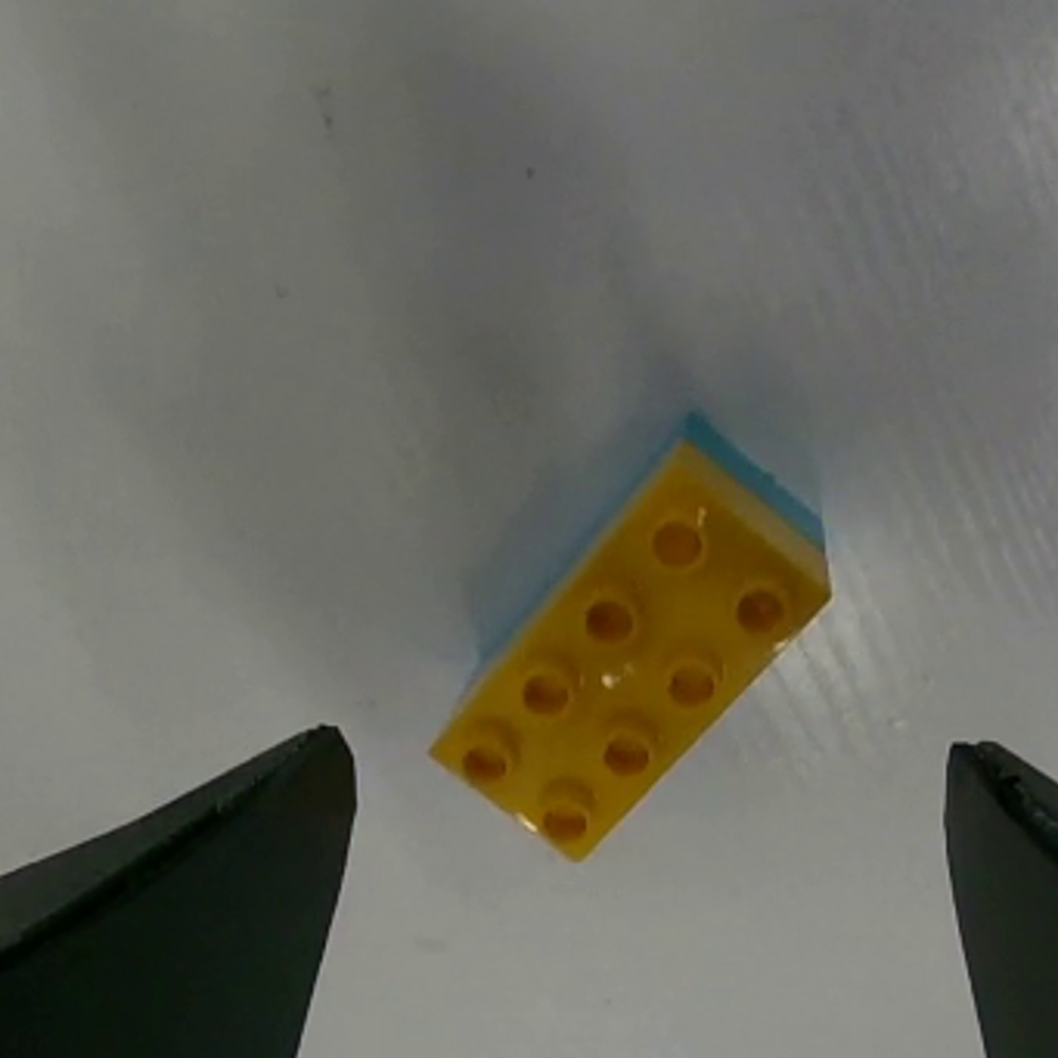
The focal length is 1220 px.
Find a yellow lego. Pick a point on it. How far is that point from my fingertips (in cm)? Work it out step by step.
Where the fingertips would meet: at (645, 766), depth: about 14.9 cm
Yellow lego: at (702, 581), depth: about 18.2 cm
Ahead = object depth - fingertip depth = 18.2 - 14.9 = 3.3 cm
Right of the fingertips: about 0.7 cm
Down from the fingertips: about -2.4 cm
Straight-line distance = sqrt(ahead^2 + right^2 + down^2) = sqrt(3.3^2 + 0.7^2 + (-2.4)^2) = 4.1 cm
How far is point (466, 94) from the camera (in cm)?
19.4
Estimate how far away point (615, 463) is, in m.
0.215
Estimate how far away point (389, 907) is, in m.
0.253
